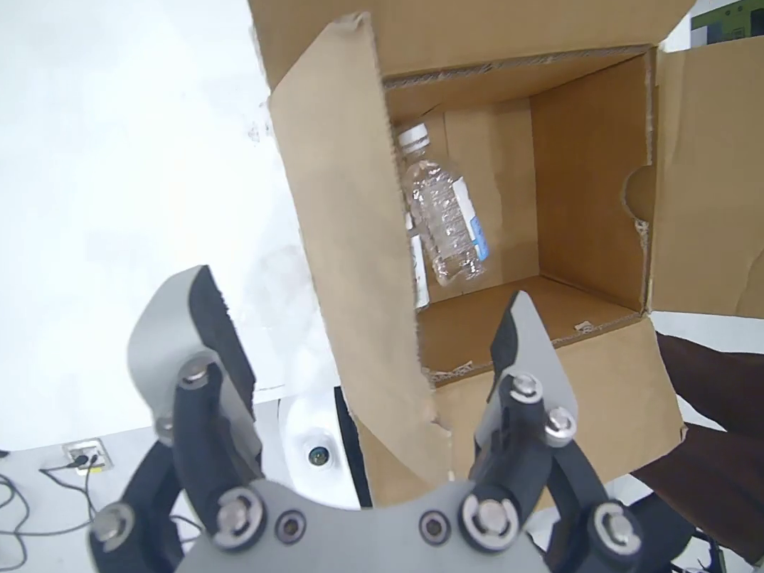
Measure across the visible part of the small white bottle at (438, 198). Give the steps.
Physical size ≈ 16.9 cm
Endpoints: (413, 127), (466, 278)
Size in pixels = √((466 − 413)² + (278 − 127)²) = 160 px
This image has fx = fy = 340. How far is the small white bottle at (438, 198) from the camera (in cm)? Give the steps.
Depth = focal length × physical size ÷ size in pixels = 340 × 16.9 ÷ 160 = 35.9 cm
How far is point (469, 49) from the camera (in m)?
0.213
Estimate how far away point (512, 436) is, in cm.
7.9
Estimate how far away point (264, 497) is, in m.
0.062
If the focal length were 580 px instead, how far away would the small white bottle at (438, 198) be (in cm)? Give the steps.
Depth = focal length × physical size ÷ size in pixels = 580 × 16.9 ÷ 160 = 61.3 cm
